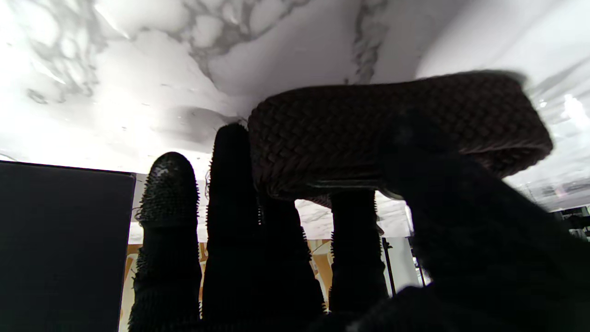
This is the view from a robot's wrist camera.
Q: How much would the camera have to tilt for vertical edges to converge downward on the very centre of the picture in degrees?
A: 68
